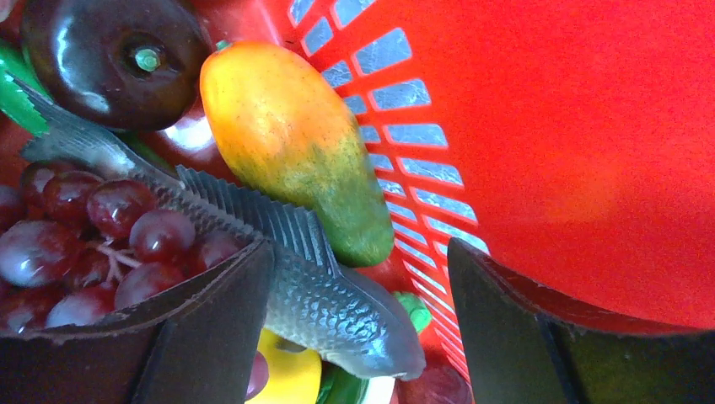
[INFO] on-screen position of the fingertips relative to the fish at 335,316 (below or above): above
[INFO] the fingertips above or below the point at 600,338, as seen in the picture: above
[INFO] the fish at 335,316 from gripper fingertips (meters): 0.03
